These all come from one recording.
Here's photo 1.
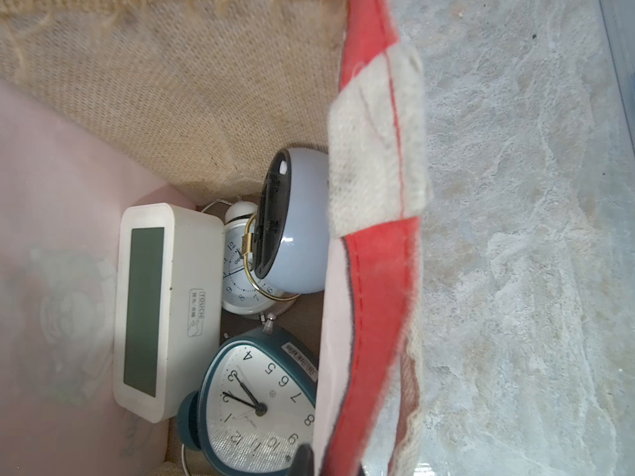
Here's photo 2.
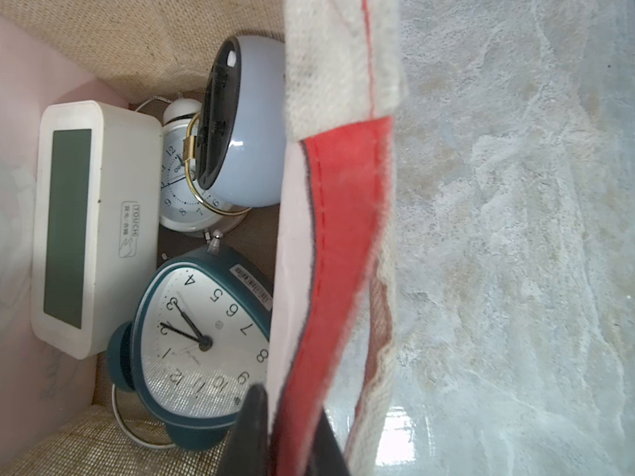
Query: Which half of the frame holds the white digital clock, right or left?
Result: left
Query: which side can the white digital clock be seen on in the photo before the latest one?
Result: left
